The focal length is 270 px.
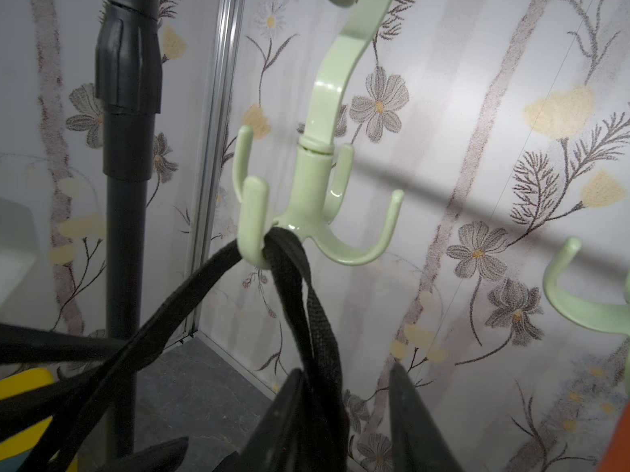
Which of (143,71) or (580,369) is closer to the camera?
(143,71)

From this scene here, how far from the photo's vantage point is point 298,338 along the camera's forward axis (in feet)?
0.323

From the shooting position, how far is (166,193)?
660 millimetres

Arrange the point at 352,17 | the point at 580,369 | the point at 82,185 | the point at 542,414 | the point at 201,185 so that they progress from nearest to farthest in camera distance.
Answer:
the point at 352,17
the point at 580,369
the point at 542,414
the point at 82,185
the point at 201,185

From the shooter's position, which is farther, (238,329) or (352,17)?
(238,329)

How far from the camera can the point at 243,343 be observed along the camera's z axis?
0.769 metres

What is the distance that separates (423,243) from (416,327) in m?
0.157

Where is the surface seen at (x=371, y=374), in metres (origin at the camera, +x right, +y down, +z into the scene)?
(0.124, 0.277, 0.582)

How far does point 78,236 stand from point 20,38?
295 mm

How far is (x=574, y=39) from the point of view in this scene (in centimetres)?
32.8

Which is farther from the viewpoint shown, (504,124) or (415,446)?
(504,124)

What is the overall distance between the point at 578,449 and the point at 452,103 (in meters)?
0.555

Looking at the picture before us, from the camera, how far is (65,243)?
548 millimetres

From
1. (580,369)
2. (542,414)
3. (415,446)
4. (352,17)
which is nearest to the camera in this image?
(415,446)

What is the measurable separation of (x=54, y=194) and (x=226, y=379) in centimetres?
50.8

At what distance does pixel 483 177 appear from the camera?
41.3 cm

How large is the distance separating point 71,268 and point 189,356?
33.5 centimetres

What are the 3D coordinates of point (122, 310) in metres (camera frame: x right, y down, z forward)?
(-0.144, 0.053, 0.225)

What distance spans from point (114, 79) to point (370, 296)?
0.491m

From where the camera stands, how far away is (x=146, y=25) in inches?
6.46

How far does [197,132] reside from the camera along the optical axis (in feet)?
2.145

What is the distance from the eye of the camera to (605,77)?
1.045 feet

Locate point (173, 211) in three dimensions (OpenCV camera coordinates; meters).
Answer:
(-0.334, -0.056, 0.691)
